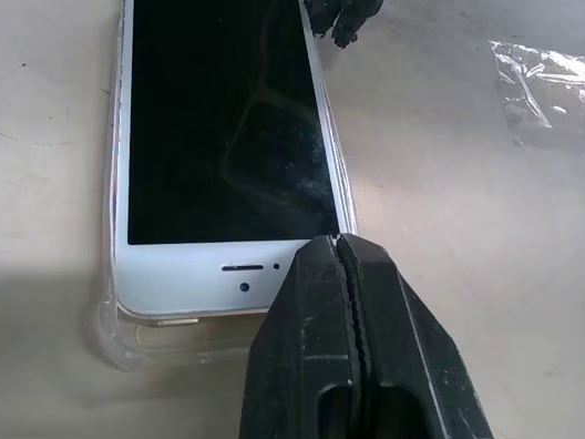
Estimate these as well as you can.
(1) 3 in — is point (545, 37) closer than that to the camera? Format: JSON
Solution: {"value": false}
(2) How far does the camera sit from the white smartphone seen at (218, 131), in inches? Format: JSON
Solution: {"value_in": 4.5}
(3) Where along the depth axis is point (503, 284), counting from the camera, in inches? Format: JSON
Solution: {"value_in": 4.5}
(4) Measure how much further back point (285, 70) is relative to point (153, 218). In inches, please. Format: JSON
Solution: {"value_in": 1.3}
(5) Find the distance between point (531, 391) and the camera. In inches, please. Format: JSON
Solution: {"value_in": 3.9}
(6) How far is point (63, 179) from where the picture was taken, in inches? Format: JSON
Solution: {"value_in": 4.0}
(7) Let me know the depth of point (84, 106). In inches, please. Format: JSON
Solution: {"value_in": 4.5}
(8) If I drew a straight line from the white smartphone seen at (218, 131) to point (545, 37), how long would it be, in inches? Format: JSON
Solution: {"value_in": 5.9}
